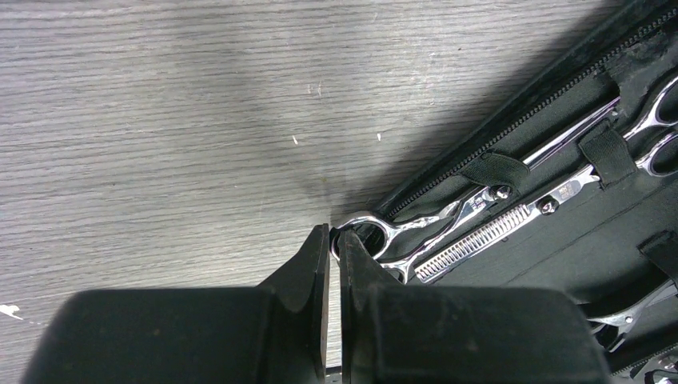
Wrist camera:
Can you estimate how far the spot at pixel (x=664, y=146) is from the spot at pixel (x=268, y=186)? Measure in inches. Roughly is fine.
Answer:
7 inches
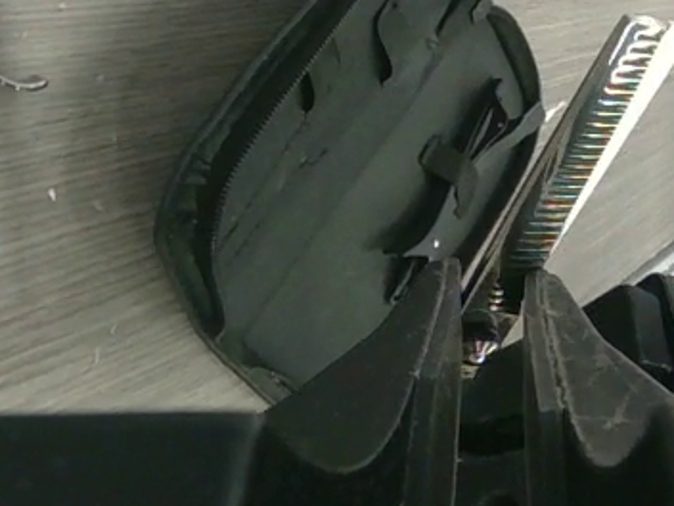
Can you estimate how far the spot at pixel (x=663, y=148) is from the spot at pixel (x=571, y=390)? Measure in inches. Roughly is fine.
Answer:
24 inches
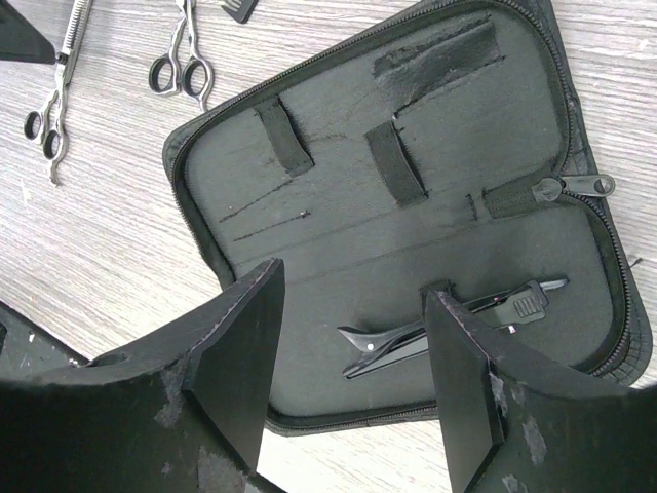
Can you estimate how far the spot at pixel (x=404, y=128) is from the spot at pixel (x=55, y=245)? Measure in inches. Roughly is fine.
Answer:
12 inches
